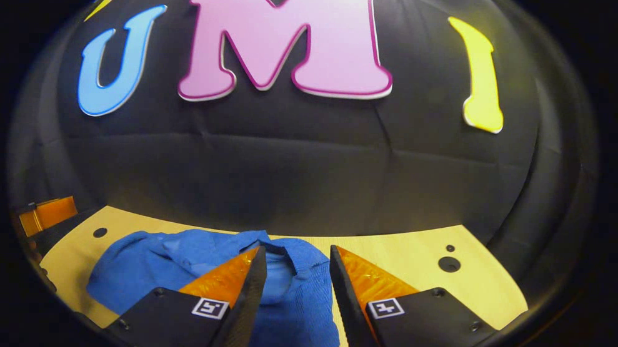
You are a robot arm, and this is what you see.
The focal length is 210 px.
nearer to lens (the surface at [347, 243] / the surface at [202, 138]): surface at [202, 138]
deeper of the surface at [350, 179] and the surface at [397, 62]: surface at [350, 179]
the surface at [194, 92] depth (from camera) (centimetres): 28.2
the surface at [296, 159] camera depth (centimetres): 33.4
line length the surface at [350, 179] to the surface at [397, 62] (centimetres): 24.2
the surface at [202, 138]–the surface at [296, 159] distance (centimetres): 17.9
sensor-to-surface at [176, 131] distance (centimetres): 31.4
